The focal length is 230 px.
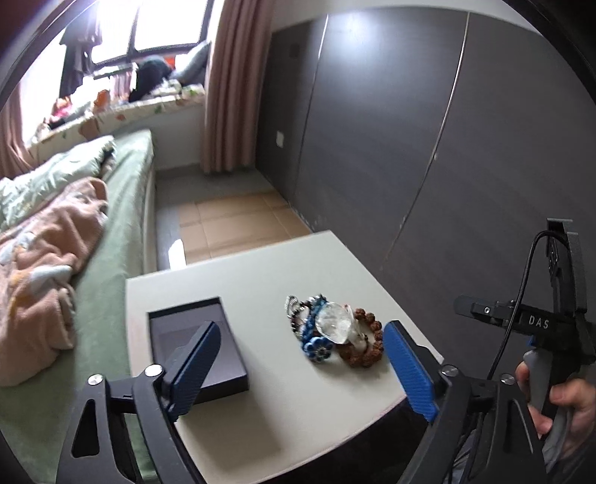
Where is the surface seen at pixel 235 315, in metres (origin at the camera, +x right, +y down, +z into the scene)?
(-0.095, 0.109, 0.327)

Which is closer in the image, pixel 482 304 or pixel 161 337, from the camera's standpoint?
pixel 482 304

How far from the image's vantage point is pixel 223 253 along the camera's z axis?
1.048m

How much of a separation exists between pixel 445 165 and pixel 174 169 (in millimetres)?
1742

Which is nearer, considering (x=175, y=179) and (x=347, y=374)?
(x=347, y=374)

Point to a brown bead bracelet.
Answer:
[368,347]

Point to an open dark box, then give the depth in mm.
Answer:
(223, 358), 222 mm

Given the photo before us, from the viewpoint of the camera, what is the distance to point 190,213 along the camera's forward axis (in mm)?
1271

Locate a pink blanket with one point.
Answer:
(48, 269)

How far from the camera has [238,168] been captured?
6.010ft

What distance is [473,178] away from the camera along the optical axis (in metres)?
0.474

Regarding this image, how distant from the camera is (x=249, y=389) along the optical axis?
0.788 feet

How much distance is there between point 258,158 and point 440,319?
1.678m

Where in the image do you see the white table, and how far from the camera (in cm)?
(283, 414), 21.9 cm

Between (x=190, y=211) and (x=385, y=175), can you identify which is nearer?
(x=385, y=175)

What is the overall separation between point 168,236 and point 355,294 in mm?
1060

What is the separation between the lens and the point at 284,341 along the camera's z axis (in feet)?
1.003

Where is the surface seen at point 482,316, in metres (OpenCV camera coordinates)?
(0.158, 0.060, 0.142)

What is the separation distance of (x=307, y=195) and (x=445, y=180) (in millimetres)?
793

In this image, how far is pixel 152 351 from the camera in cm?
20.3

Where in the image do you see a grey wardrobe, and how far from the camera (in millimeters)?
(429,130), 559 millimeters

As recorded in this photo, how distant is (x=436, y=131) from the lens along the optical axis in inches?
21.18

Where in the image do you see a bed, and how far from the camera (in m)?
(123, 231), 0.438 m
